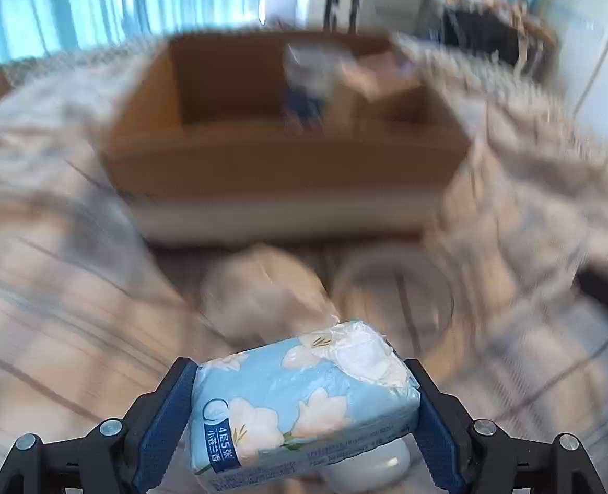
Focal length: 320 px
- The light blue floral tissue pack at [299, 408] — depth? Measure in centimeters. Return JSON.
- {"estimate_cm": 8}
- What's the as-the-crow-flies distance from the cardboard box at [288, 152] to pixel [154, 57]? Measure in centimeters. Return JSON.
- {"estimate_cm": 17}
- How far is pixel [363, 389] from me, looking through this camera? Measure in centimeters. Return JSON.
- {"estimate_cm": 9}
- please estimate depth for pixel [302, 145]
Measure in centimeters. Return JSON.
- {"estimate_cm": 16}
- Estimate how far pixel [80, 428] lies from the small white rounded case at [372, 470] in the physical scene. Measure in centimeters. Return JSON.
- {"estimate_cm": 14}
